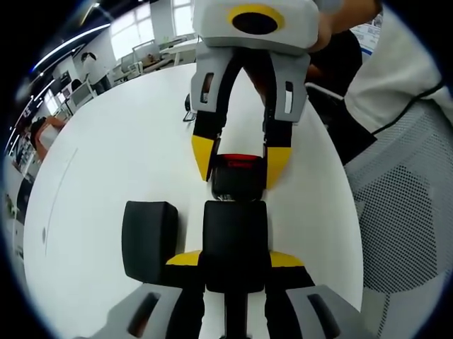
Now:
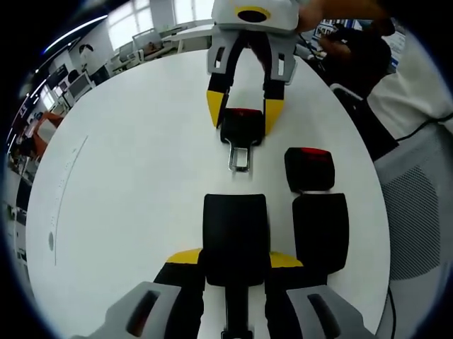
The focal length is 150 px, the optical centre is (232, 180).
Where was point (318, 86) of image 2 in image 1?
hidden
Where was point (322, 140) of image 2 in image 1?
hidden
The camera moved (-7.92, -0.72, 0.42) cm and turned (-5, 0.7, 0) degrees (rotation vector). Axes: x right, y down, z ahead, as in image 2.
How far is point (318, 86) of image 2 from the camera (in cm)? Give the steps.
In image 1: hidden, so can't triangulate
Depth by eye ~ 25.6 cm
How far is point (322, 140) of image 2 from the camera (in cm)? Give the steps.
In image 1: hidden, so can't triangulate
Depth by eye ~ 17.7 cm
